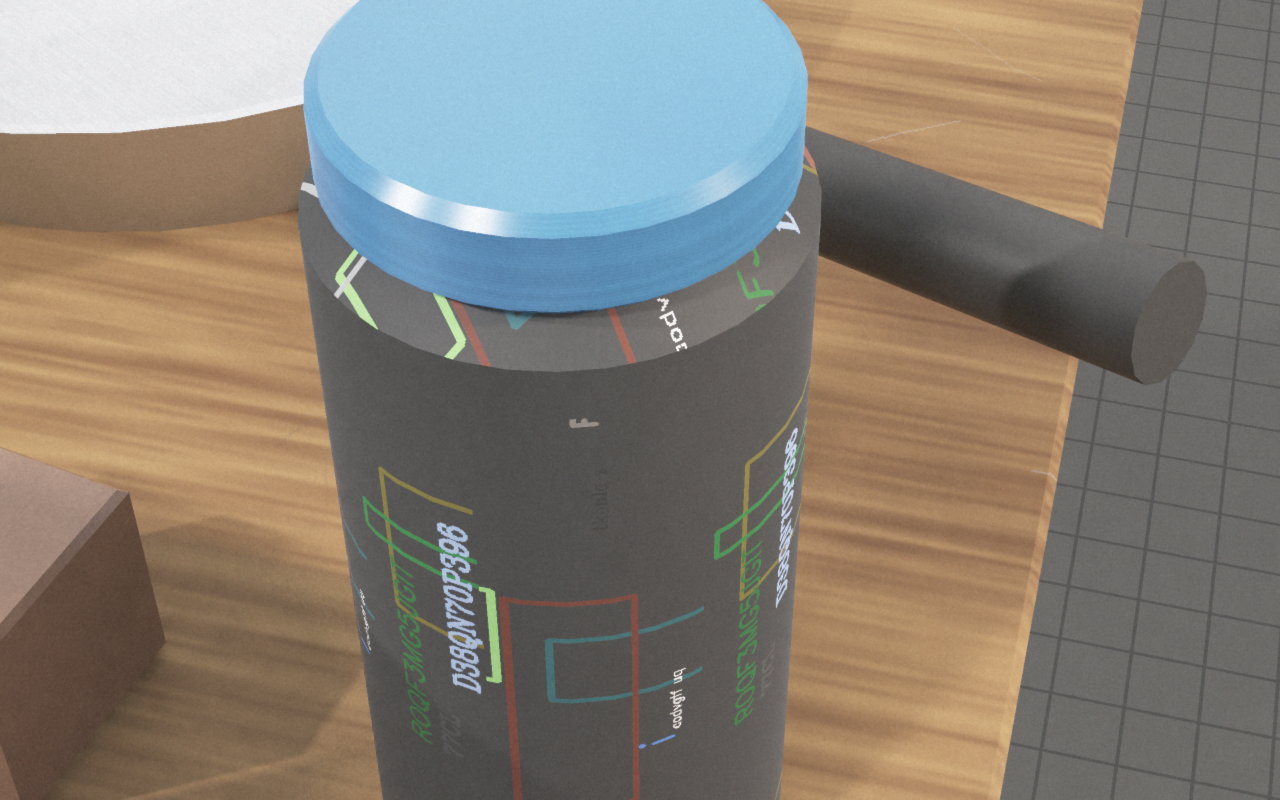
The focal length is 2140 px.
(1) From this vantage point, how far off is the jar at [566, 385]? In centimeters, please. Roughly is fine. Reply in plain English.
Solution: The depth is 25 centimetres.
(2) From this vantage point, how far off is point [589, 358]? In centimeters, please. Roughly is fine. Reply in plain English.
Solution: The depth is 25 centimetres.
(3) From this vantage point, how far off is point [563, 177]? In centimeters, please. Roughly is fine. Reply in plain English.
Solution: The depth is 25 centimetres.
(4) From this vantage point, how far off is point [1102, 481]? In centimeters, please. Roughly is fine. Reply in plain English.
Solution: The depth is 140 centimetres.
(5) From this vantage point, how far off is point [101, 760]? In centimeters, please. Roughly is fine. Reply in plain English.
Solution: The depth is 37 centimetres.
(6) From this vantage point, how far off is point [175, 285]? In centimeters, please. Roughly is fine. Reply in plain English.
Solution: The depth is 46 centimetres.
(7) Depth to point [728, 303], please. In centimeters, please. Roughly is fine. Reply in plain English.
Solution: It's 26 centimetres away.
